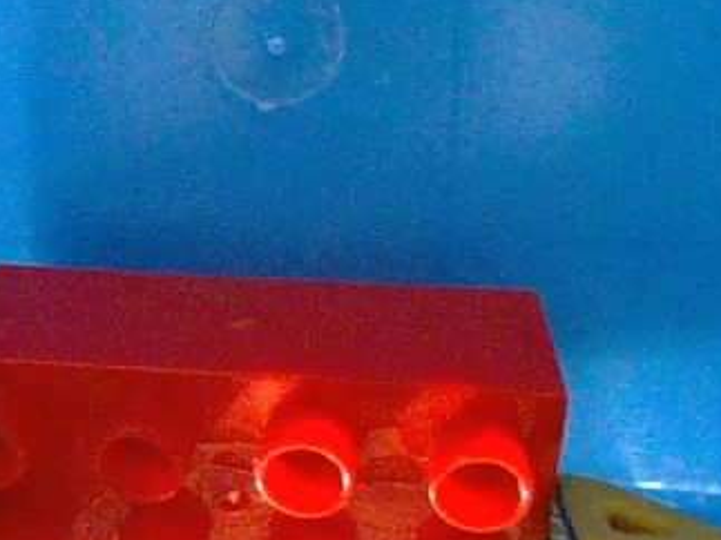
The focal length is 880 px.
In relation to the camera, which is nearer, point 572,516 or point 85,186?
point 572,516

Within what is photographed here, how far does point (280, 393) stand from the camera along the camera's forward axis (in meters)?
0.08

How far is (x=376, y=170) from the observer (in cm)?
10.7

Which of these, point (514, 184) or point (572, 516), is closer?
point (572, 516)

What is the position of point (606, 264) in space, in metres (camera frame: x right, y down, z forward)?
(0.030, -0.001, 0.112)

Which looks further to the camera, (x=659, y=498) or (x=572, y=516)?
(x=659, y=498)

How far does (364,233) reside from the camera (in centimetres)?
11.0

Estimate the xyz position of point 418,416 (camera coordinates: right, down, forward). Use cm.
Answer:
(0.5, 1.3, 8.3)

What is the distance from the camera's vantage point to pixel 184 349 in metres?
0.08

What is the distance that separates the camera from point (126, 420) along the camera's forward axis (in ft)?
0.26

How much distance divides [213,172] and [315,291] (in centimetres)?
2.4

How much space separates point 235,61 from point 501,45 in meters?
0.03

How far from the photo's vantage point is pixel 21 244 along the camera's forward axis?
0.11 metres

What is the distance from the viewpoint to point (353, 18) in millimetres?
100

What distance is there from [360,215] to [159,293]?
29mm

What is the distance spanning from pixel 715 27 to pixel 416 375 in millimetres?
54

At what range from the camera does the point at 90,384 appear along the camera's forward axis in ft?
0.27

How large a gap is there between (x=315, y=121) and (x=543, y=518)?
50 mm

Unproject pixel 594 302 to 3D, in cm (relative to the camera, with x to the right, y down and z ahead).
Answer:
(2.9, 0.4, 11.4)

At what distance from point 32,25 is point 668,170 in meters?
0.08

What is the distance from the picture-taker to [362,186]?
0.354 ft
